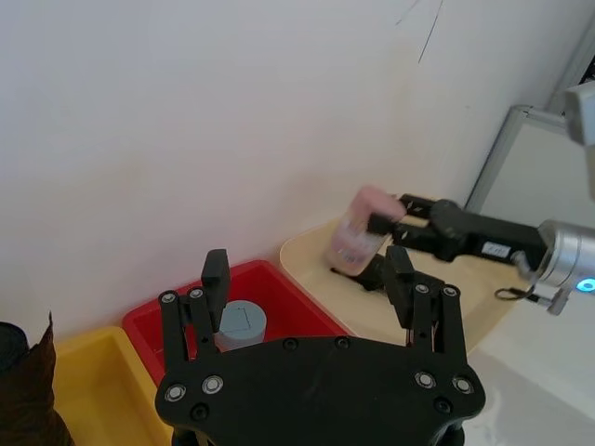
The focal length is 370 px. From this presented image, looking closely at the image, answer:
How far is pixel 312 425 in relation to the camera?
0.091m

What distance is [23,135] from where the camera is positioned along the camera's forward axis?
0.797 ft

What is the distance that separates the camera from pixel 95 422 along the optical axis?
1.114 feet

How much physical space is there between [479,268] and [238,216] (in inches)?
17.04

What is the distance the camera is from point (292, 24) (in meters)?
0.337

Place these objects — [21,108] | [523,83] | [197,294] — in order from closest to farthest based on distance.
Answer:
[197,294] < [21,108] < [523,83]

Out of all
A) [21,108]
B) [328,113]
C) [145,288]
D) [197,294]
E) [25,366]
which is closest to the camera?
[197,294]

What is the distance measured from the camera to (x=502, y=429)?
39.8 cm

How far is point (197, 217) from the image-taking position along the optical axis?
379 millimetres

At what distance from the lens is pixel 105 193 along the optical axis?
301 millimetres

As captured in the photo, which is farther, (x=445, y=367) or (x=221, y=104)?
(x=221, y=104)

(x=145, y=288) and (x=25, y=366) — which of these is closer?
(x=25, y=366)

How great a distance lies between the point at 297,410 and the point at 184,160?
284mm

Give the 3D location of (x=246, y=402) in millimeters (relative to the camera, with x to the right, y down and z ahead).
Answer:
(-14, 46, 96)

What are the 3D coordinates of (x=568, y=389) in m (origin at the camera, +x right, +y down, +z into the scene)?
(0.339, 0.204, 0.456)

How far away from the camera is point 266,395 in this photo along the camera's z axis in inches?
3.84

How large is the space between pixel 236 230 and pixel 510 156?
0.725 metres

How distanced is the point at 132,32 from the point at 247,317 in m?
0.262

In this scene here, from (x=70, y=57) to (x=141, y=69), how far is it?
1.86 inches

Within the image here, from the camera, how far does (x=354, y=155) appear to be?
51.0 centimetres

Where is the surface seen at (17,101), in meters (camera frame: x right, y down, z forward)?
(-0.179, -0.080, 0.232)

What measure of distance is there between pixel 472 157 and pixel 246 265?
0.619m

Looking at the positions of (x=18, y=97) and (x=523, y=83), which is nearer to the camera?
(x=18, y=97)
